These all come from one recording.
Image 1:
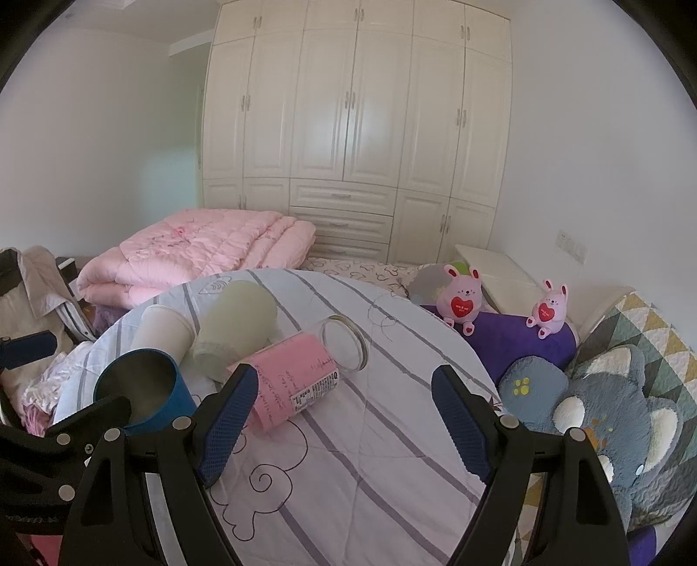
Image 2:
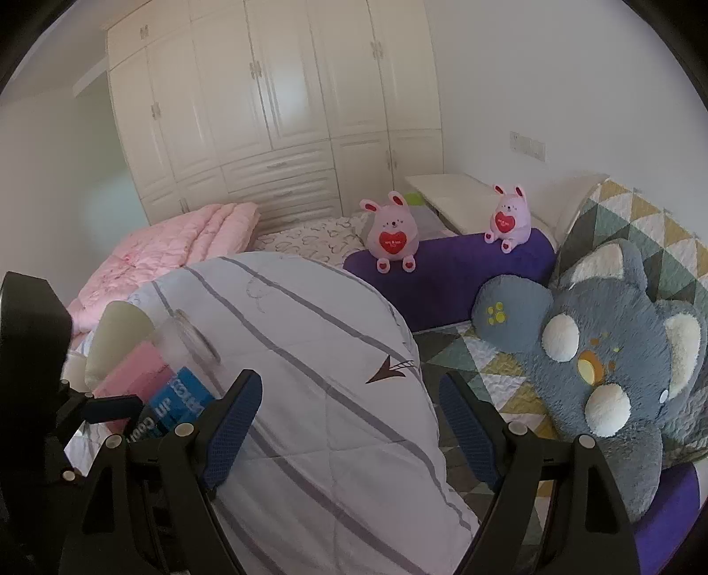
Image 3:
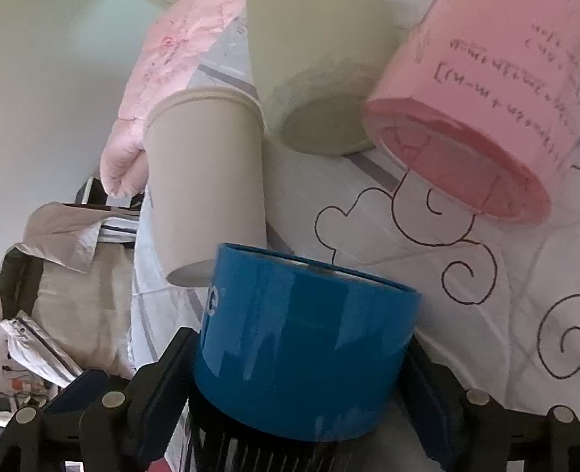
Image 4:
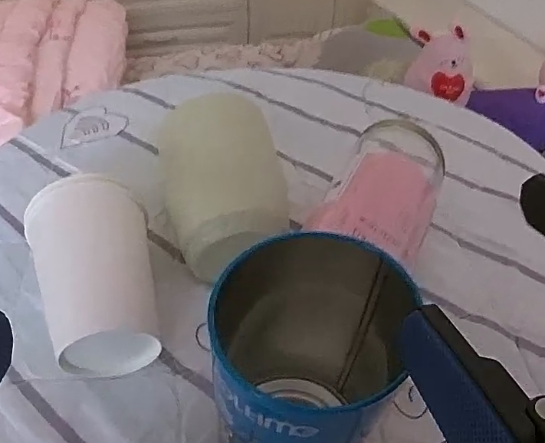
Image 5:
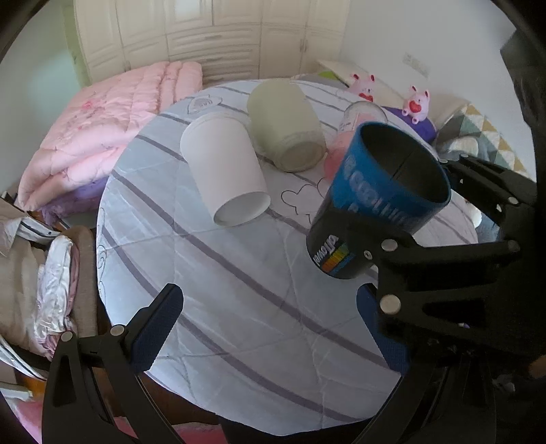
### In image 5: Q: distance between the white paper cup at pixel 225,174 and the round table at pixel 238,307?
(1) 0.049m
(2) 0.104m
2

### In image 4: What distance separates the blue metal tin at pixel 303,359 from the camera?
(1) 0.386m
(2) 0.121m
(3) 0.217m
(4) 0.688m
3

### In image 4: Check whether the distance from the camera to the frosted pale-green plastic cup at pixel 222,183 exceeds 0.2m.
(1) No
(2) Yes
2

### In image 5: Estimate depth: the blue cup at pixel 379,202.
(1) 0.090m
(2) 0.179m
1

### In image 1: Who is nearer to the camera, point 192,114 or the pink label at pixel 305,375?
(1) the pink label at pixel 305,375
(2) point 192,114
1

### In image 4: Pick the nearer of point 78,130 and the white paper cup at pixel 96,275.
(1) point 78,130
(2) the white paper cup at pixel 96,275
2

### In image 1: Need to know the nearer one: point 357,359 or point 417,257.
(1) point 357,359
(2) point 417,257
1

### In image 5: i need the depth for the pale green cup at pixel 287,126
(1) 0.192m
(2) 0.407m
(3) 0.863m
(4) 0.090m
1

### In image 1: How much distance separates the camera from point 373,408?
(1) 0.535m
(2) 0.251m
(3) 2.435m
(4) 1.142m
2

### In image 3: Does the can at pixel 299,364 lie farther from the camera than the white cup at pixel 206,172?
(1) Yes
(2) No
2

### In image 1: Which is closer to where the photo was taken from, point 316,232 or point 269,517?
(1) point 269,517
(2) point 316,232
1

